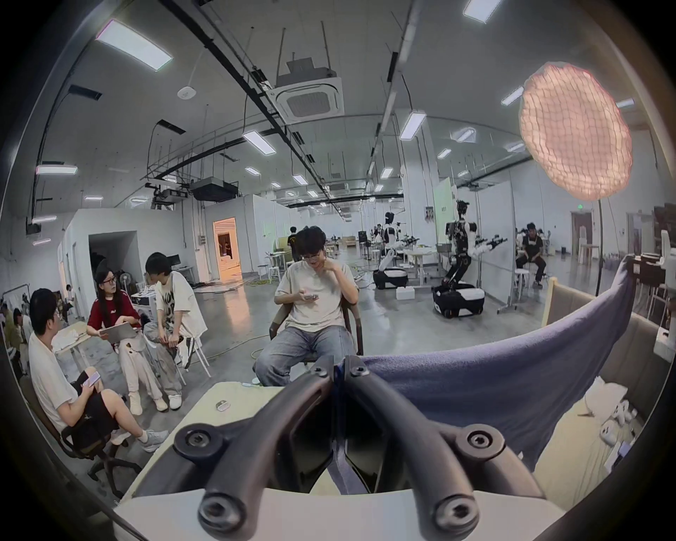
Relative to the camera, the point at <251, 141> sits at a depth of 11 feet.
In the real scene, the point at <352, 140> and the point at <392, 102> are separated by 9 feet, point to point.
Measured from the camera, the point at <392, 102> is 11 feet away.
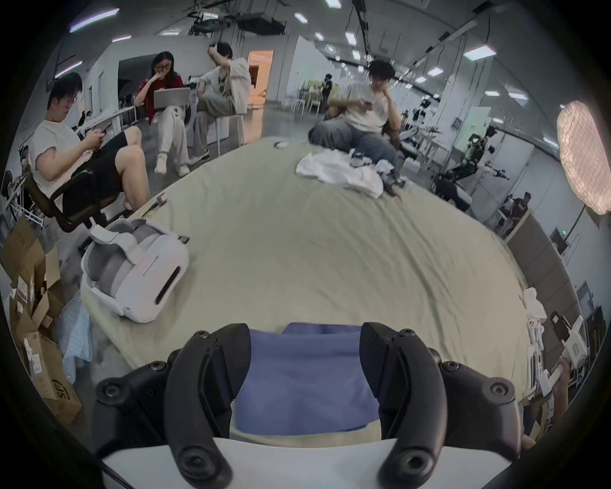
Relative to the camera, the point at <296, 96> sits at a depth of 16 feet.
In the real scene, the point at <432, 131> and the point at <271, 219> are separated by 14 feet, point to point.
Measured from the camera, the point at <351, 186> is 2 feet away.
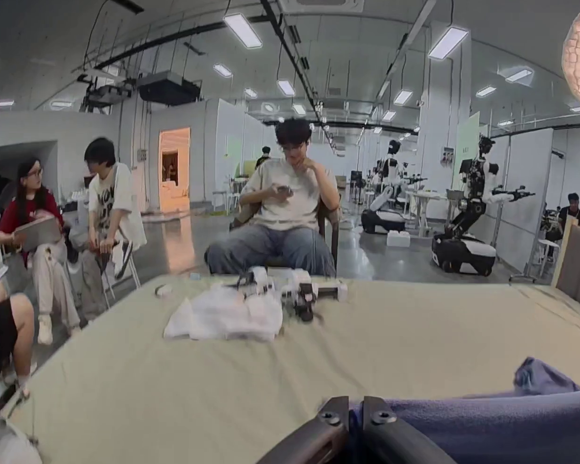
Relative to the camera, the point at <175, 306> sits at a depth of 3 feet.
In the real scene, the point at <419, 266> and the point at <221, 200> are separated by 18 feet, point to point.
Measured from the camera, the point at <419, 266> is 9 feet away.
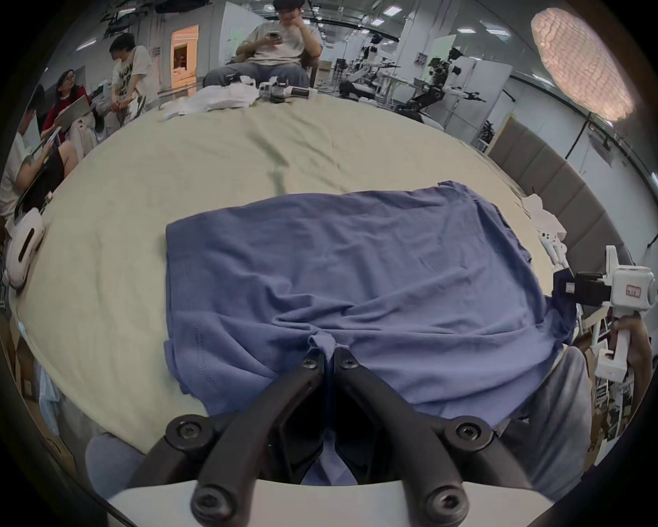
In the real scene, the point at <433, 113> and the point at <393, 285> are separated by 15 feet, point to point.
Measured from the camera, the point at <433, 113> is 9 feet away.
